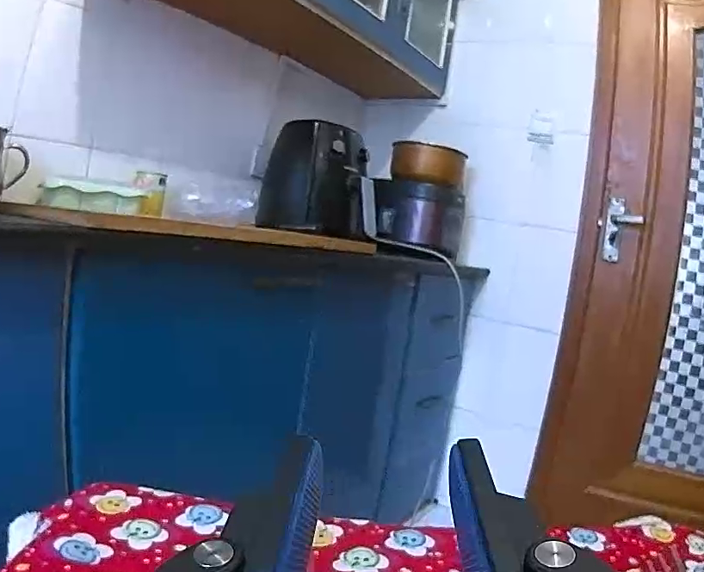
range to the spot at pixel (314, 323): 95.4 centimeters
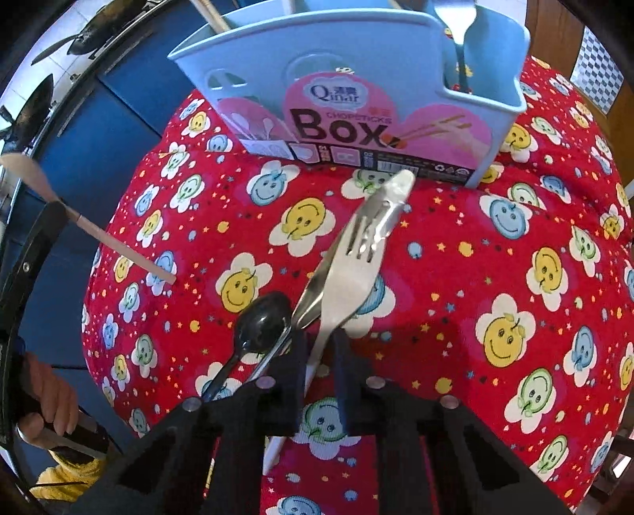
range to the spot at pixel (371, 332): 12.0 centimeters
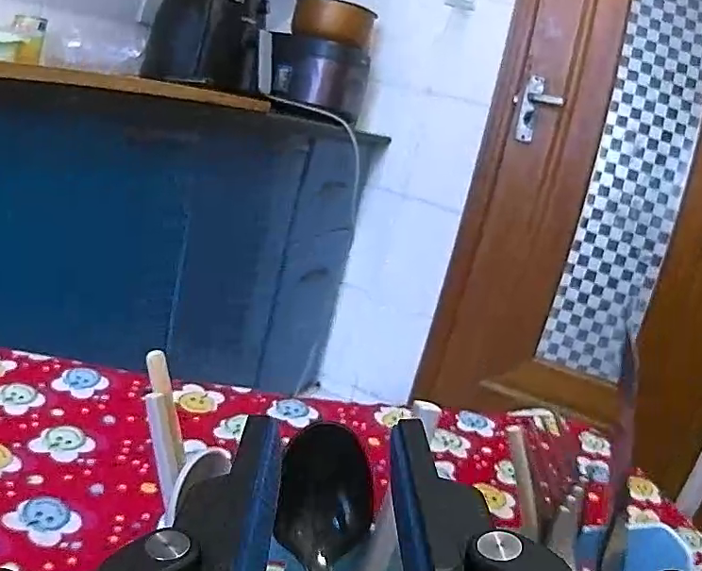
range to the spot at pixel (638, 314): 140.4 centimeters
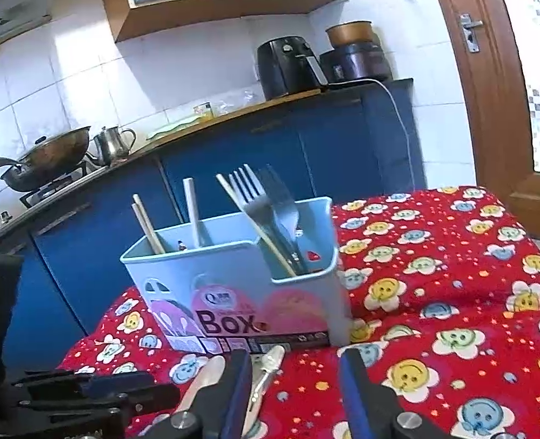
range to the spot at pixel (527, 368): 15.1 centimeters
